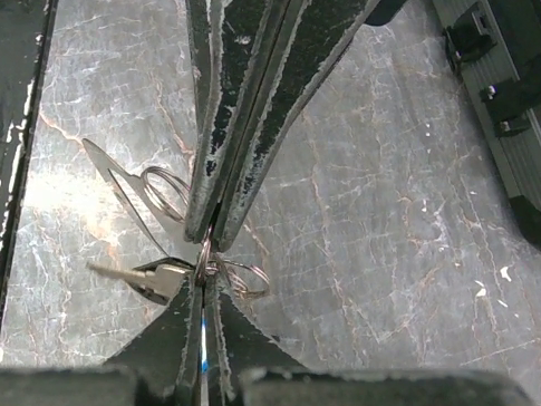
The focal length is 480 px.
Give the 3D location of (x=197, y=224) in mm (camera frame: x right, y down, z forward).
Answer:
(-18, 5, 116)

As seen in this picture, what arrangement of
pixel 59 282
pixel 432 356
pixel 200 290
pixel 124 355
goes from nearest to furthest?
pixel 124 355
pixel 200 290
pixel 59 282
pixel 432 356

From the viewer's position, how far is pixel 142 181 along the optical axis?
12.88 inches

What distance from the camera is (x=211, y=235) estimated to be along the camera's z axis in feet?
0.394

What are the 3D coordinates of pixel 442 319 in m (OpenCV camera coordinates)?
(0.120, 0.083, 0.354)

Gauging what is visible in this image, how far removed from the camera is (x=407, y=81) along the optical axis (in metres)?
0.399

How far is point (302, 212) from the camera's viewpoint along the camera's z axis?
35.0 cm

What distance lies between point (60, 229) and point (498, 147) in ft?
1.029

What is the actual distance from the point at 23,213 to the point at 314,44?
272 mm

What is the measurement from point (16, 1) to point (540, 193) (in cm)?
39.2

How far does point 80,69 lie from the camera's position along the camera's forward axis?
0.338 meters

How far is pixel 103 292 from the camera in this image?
0.991ft

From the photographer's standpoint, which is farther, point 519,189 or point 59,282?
point 519,189

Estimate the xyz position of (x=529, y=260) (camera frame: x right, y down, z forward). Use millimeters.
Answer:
(191, 44, 383)

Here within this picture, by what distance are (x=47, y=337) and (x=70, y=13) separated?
23.3 centimetres

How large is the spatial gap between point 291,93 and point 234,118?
0.013 m

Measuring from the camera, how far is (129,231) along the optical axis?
0.317 meters

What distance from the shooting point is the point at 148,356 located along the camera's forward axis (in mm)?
80

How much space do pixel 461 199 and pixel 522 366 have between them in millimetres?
126

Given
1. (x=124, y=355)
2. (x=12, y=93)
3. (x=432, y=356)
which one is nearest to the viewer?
(x=124, y=355)

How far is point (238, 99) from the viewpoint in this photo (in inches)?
3.96

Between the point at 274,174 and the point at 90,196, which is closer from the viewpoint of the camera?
the point at 90,196

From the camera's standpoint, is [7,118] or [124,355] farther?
[7,118]
